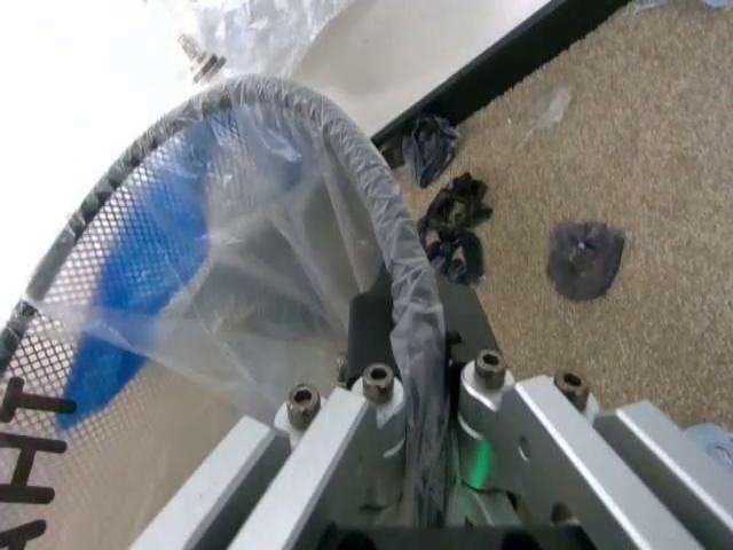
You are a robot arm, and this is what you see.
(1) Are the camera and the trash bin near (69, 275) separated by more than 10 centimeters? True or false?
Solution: true
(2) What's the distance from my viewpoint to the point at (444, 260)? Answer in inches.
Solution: Maybe 16.2 inches.
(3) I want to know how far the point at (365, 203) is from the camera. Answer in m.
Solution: It's about 0.115 meters away.
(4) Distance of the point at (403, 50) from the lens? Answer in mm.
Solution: That's 415 millimeters.
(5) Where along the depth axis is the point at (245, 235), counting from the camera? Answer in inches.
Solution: Approximately 7.1 inches.
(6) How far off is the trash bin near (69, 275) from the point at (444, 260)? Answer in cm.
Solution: Roughly 32.9 centimeters in a straight line.
